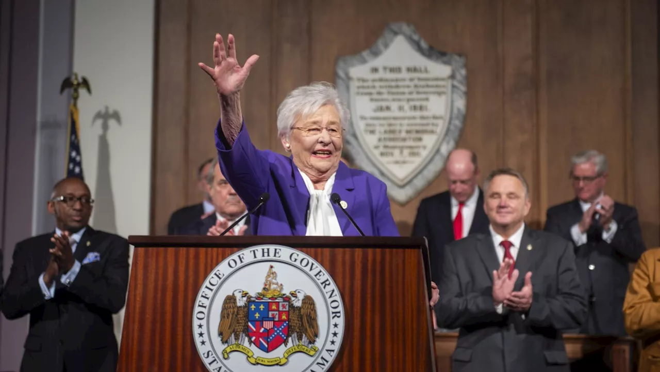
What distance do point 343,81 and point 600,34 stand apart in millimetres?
2028

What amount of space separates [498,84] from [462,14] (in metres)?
0.64

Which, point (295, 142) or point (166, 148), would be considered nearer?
point (295, 142)

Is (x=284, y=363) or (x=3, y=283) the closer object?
(x=284, y=363)

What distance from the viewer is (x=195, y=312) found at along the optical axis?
3.76 m

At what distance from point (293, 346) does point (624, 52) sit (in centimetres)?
869

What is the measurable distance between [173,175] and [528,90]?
9.34ft

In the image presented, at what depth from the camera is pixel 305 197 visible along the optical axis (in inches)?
203

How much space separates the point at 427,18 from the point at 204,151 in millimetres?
2039

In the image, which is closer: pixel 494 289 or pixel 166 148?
pixel 494 289

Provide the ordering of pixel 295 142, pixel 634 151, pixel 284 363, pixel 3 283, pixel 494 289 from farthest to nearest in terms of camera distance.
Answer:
1. pixel 634 151
2. pixel 3 283
3. pixel 494 289
4. pixel 295 142
5. pixel 284 363

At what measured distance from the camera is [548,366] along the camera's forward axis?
24.1 feet

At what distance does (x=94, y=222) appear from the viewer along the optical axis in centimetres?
1208

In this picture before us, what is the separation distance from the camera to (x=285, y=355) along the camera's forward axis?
369 cm

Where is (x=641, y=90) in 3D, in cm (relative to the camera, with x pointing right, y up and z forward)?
(237, 72, 1191)

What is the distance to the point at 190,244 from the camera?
3865 mm

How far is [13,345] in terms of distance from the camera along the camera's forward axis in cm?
1167

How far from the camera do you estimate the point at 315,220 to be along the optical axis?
5.11 m

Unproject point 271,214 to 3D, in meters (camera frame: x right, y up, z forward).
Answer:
(-0.19, -0.09, 5.02)

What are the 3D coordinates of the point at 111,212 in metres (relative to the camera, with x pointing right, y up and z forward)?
(-1.69, -0.21, 12.10)

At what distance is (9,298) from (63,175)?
396 centimetres

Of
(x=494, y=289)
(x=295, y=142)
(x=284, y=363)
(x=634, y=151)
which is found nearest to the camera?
(x=284, y=363)

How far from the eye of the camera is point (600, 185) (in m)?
10.6
